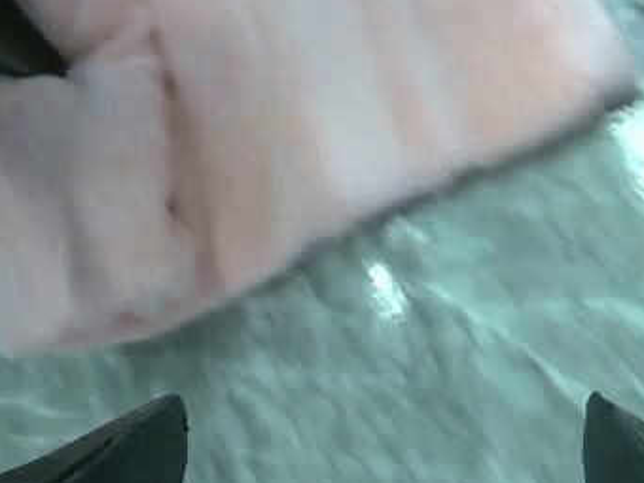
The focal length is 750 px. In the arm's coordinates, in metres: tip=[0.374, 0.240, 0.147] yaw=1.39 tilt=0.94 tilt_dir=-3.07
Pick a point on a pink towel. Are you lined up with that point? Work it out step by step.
Pink towel: at (302, 48)
Going straight down, the gripper lands at: (512, 381)
Error right in the image ≈ -0.087 m
Error up in the image ≈ 0.135 m
Image right, in the arm's axes = (cos(yaw), sin(yaw)) = (cos(1.39), sin(1.39)) = (0.180, 0.984)
Image up, in the arm's axes = (-sin(yaw), cos(yaw)) = (-0.984, 0.180)
Move = error right × image right + error up × image up = -0.087 × (0.180, 0.984) + 0.135 × (-0.984, 0.180) = (-0.149, -0.061) m
Target = tip + move = (0.374, 0.240) + (-0.149, -0.061) = (0.225, 0.179) m
Distance to move = √((-0.149)² + (-0.061)²) = 0.161 m
Lined up (within 0.02 m)? 0.161 ≥ 0.02, so no
